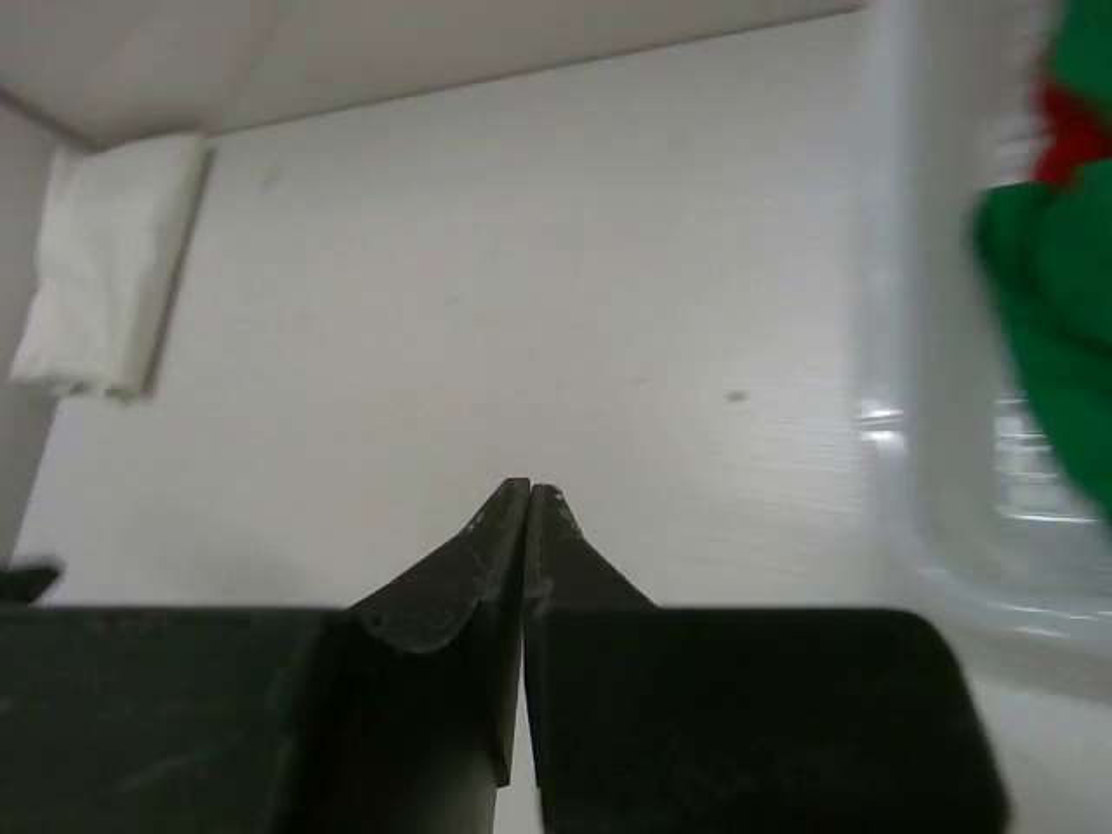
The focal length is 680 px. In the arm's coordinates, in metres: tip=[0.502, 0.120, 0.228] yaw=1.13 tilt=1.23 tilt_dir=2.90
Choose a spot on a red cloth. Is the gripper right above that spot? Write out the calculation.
Red cloth: at (1079, 138)
Spot straight below the gripper: (761, 572)
Gap right in the picture ≈ 0.147 m
Gap up in the picture ≈ 0.155 m
Picture right, in the arm's axes = (cos(yaw), sin(yaw)) = (cos(1.13), sin(1.13)) = (0.427, 0.904)
Picture up, in the arm's axes = (-sin(yaw), cos(yaw)) = (-0.904, 0.427)
Move = gap right · picture right + gap up · picture up = 0.147 · (0.427, 0.904) + 0.155 · (-0.904, 0.427) = (-0.077, 0.199) m
Goal = tip + move = (0.502, 0.120) + (-0.077, 0.199) = (0.425, 0.319) m
Distance to move = √((-0.077)² + 0.199²) = 0.213 m
Lined up (within 0.02 m)? 0.213 ≥ 0.02, so no
